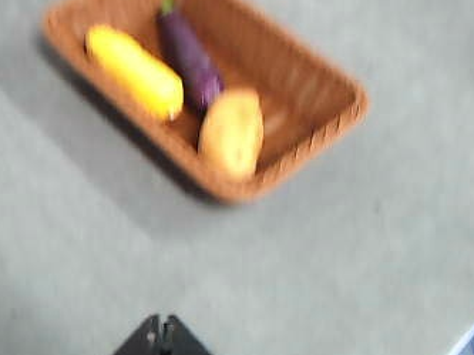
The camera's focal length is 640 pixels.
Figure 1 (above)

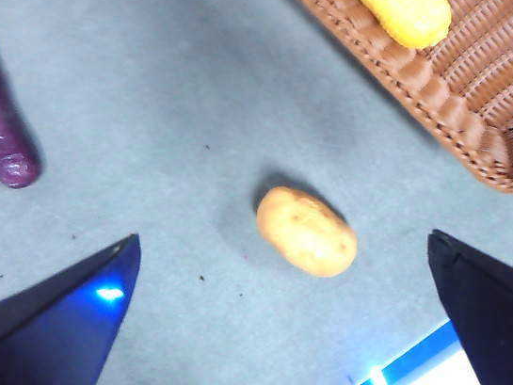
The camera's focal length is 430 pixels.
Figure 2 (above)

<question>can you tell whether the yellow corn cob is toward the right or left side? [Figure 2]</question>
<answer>Right.</answer>
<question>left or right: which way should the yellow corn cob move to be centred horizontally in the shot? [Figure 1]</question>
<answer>Right.</answer>
